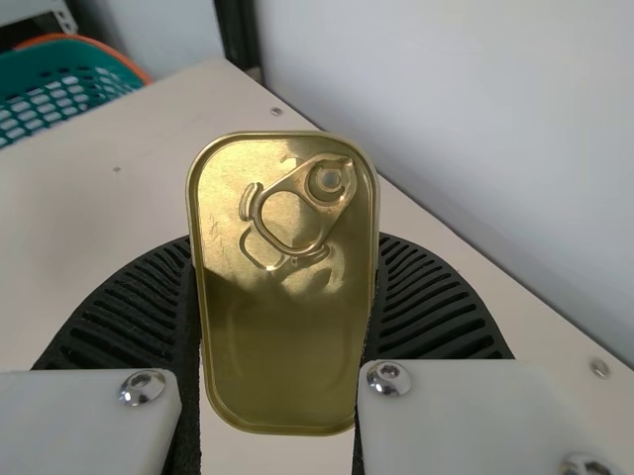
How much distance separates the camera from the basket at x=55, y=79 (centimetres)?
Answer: 69.5 cm
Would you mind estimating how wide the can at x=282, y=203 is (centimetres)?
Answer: 4.7 cm
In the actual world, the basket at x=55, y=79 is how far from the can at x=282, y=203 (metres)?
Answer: 0.804 m
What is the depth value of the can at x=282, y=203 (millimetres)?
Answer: 100 mm
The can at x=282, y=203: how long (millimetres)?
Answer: 84 mm
